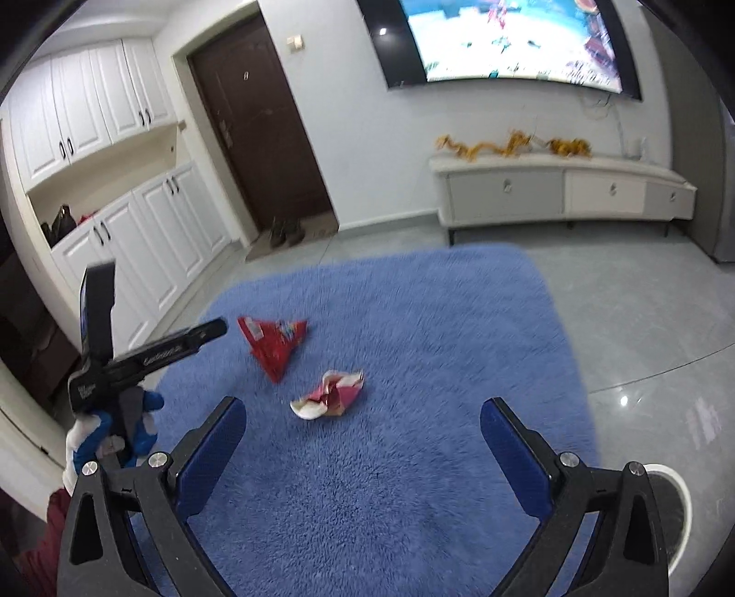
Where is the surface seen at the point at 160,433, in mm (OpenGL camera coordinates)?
(-277, -157, -289)

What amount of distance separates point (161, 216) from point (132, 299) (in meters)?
0.616

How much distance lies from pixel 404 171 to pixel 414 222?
1.017ft

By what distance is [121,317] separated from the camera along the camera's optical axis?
3.842 feet

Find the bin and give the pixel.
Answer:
(680, 496)

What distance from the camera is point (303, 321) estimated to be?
0.362 metres

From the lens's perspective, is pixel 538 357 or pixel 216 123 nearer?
pixel 538 357

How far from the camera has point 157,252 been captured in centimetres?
145.2

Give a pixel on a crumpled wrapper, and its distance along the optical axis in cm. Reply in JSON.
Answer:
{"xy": [331, 395], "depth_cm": 24.7}

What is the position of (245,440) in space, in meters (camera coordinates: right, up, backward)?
(-0.122, -0.126, -0.257)

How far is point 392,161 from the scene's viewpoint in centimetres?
132.0

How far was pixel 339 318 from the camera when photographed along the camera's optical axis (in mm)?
362

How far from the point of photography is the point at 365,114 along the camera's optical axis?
1155 mm

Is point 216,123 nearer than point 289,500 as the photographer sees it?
No

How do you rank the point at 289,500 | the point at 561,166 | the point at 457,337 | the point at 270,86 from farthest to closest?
the point at 270,86 → the point at 561,166 → the point at 457,337 → the point at 289,500

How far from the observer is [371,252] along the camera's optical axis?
1500 mm

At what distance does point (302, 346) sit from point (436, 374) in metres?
0.169

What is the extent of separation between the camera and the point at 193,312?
5.270 ft

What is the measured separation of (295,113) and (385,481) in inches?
88.52
